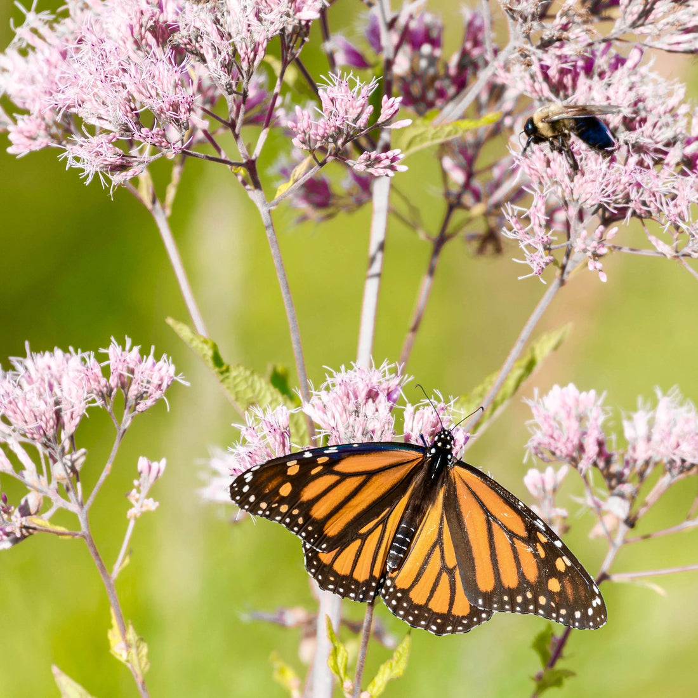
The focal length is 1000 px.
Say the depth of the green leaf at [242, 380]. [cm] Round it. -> 25 cm
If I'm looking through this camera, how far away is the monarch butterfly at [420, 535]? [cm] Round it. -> 24 cm
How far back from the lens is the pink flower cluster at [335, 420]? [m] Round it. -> 0.24 m
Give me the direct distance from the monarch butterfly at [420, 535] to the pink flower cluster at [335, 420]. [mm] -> 34 mm
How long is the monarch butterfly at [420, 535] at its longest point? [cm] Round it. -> 9 cm
